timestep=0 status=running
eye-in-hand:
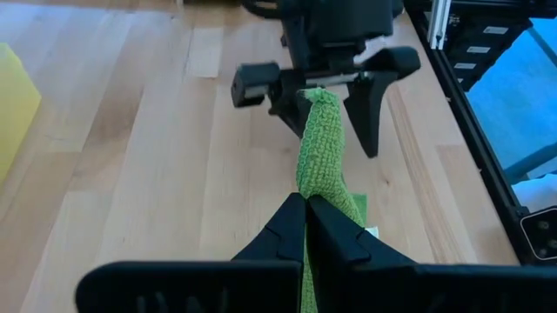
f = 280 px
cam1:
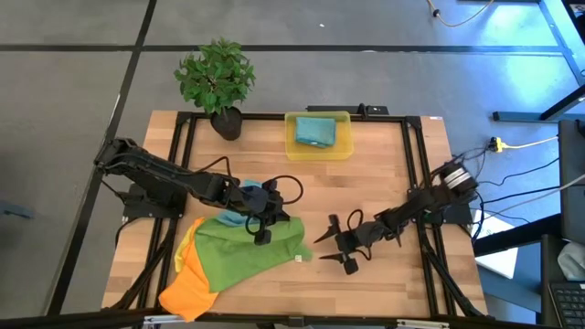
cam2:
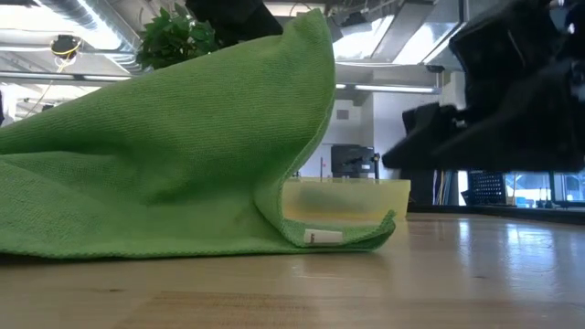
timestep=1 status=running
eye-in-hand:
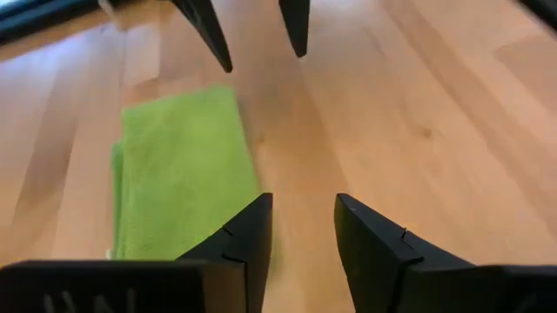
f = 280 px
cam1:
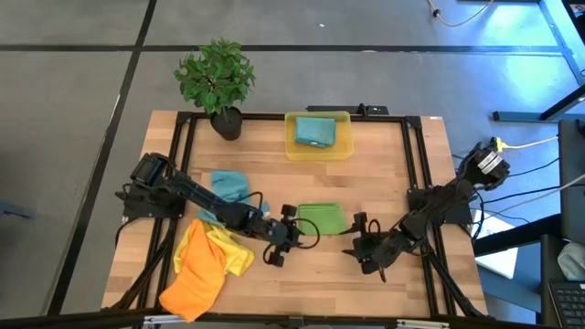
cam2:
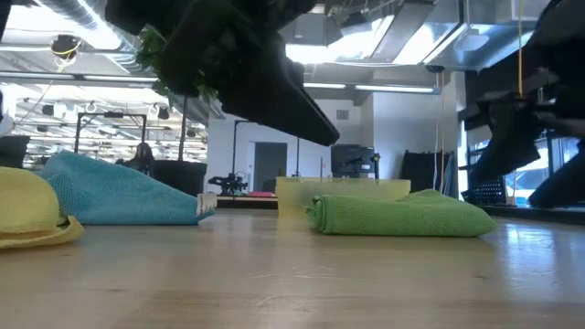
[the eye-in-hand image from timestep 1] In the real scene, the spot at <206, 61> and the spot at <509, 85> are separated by 10.4 in, point to point.
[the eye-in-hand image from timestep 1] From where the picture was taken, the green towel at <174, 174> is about 8.2 in away.
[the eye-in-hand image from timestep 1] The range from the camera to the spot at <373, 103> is 8.7 in.
